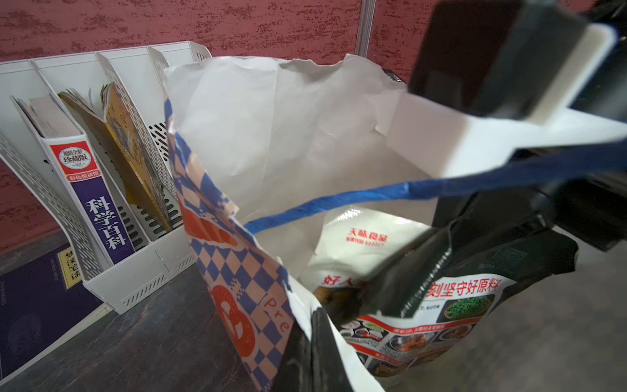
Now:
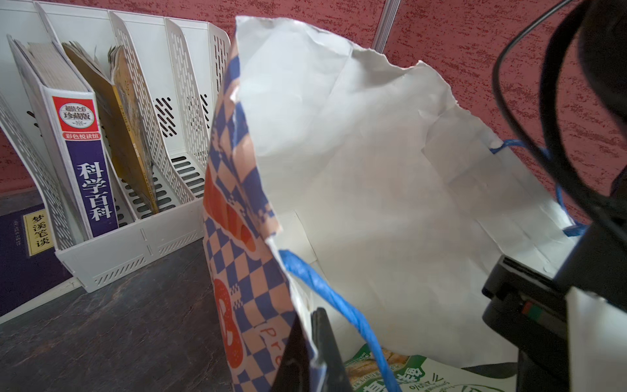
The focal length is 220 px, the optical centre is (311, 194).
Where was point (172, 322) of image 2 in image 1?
[197, 332]
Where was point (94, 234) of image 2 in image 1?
[114, 262]
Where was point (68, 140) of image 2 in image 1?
[72, 182]
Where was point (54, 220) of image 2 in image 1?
[79, 254]
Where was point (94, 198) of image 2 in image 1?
[107, 229]
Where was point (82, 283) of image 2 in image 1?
[112, 306]
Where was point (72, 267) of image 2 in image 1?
[101, 294]
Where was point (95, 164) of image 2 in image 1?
[101, 198]
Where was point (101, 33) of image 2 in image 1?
[94, 75]
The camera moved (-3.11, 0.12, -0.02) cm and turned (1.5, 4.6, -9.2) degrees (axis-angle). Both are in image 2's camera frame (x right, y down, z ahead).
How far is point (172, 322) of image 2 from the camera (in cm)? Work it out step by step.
Same point in image 1: (197, 332)
Lens distortion: small, but non-square pixels can throw off triangulation
Depth by eye ≈ 30.7 cm
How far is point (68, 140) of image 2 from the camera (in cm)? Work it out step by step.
Same point in image 1: (72, 182)
Lens distortion: small
Corrected for the turn = (72, 182) rotated by (-1.5, -4.6, 9.2) degrees = (36, 144)
Shift in x = 36 - 68 = -32 px
Pixels from centre = 36 - 311 = -275 px
Depth = (focal length · move right - pixels from centre · move ahead) / shift = (220 · (-3.11) - (-275) · (-0.02)) / (-32) = (-684.2 - 5.5) / (-32) = -689.7 / (-32) = 21.6 cm
